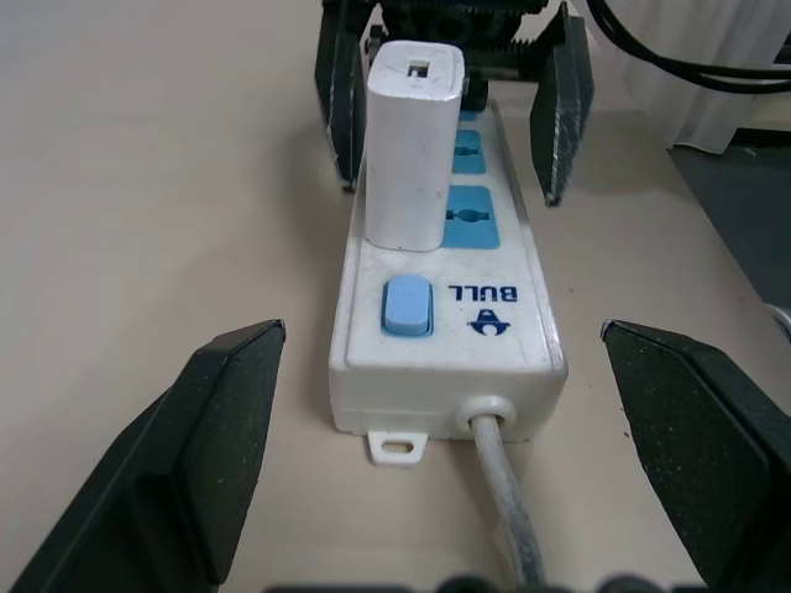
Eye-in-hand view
Input: If the image were displayed upside down on a monitor, which of the white block at (415, 79) or the blue switch would a viewer see further up the screen?
Output: the blue switch
Input: If the ratio of the length of the white block at (415, 79) to the length of the blue switch were reported as greater than 1, would that be an error?
Output: no
Input: If you resized a life-size image of the white block at (415, 79) to match the actual dimensions of the blue switch, would you be shrinking it?
Output: yes
